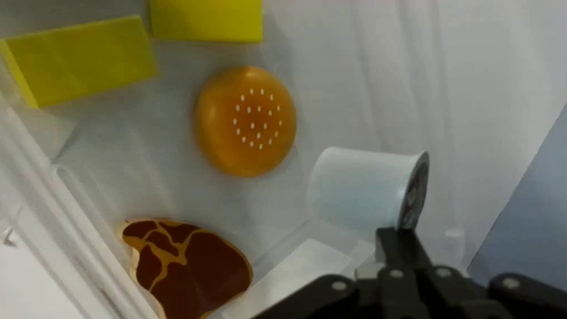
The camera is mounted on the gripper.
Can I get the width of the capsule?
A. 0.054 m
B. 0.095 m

A

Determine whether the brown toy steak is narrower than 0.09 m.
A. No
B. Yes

B

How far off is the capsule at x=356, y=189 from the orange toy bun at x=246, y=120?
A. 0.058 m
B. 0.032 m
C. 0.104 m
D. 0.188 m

C

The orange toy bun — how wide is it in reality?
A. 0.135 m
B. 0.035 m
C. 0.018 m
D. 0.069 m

D

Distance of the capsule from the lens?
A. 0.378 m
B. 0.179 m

B

